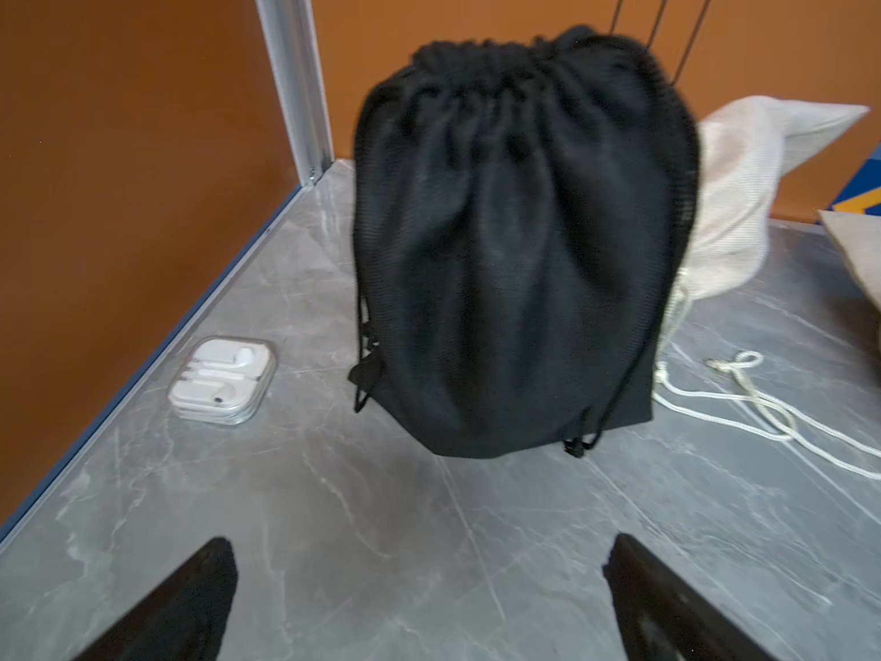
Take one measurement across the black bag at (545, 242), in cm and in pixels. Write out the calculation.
True span ~ 11.1 cm
Edge pixels: (352, 238), (686, 245)
Span in the image = sqrt((686 - 352)**2 + (245 - 238)**2) = 334 px
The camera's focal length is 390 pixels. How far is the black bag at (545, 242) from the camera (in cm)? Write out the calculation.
Distance = focal length * true span / span in the image = 390 * 11.1 / 334 = 13.0 cm
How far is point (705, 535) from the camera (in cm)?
21.8
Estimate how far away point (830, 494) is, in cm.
23.2
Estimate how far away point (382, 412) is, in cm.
27.0
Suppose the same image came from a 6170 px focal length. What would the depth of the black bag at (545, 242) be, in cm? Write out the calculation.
Distance = focal length * true span / span in the image = 6170 * 11.1 / 334 = 205.1 cm
